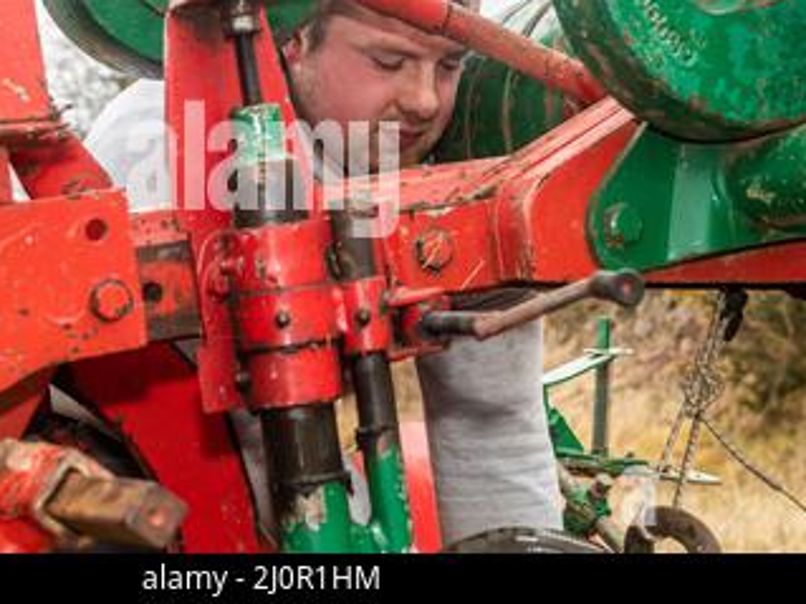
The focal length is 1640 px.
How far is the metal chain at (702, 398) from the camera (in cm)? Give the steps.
Opposite edges: (744, 290), (672, 502)
True size ≈ 34.1 cm
Size in the image = sqrt((744 - 672)^2 + (502 - 290)^2) = 224 px
Distance = focal length * true size / size in the image = 1640 * 34.1 / 224 = 249.7 cm
